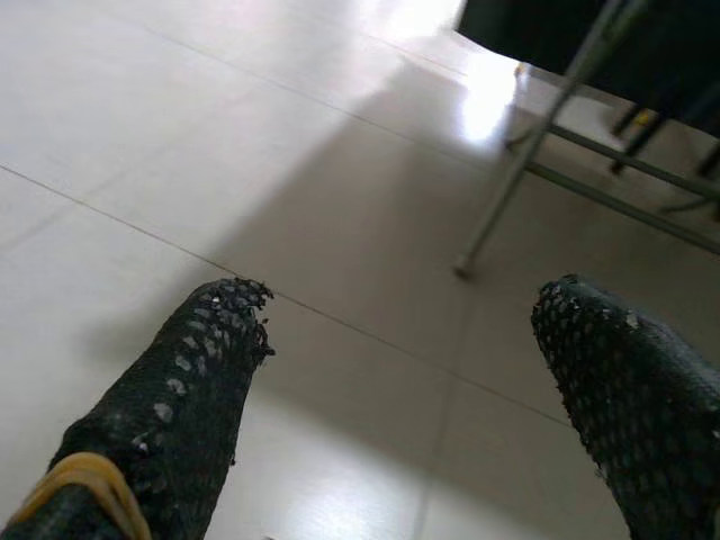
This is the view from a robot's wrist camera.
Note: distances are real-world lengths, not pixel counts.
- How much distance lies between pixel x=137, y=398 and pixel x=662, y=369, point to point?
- 7.3 cm
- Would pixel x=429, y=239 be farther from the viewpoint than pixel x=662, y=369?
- yep
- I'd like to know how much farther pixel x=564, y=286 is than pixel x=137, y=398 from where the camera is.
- 3.2 cm
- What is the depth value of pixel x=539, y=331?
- 10.1 cm
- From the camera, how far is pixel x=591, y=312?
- 8.3 cm
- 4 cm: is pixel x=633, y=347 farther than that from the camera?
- yep
